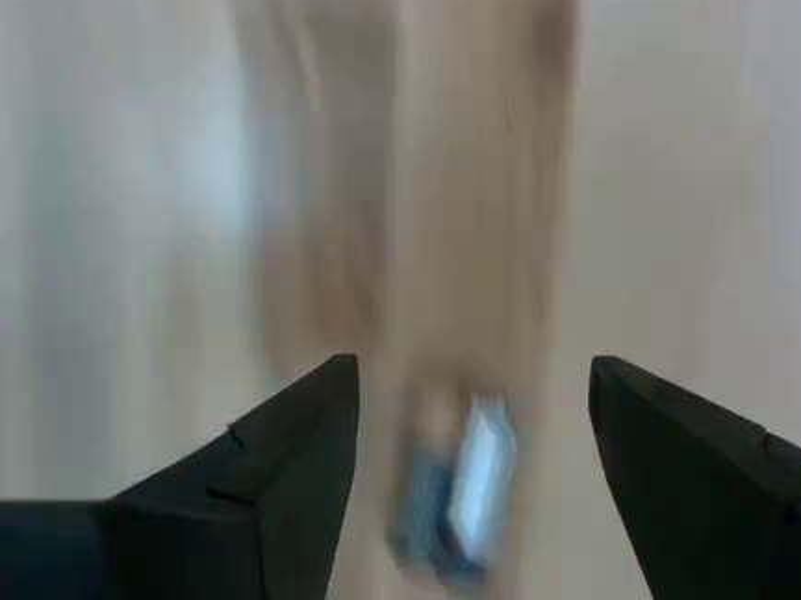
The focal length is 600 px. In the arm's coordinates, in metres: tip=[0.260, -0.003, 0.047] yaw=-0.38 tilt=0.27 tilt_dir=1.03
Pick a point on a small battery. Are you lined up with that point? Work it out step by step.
Small battery: at (449, 478)
Where the gripper would land: (451, 333)
Offset right in the image: about -0.001 m
Offset up in the image: about -0.039 m
Image right, in the arm's axes = (cos(yaw), sin(yaw)) = (cos(-0.38), sin(-0.38)) = (0.929, -0.371)
Image up, in the arm's axes = (-sin(yaw), cos(yaw)) = (0.371, 0.929)
Move = offset right * image right + offset up * image up = -0.001 * (0.929, -0.371) + (-0.039) * (0.371, 0.929) = (-0.015, -0.036) m
Goal = tip + move = (0.260, -0.003) + (-0.015, -0.036) = (0.245, -0.039) m
Length of the move = sqrt((-0.015)^2 + (-0.036)^2) = 0.039 m
Lined up (within 0.02 m)? 0.039 >= 0.02, so no
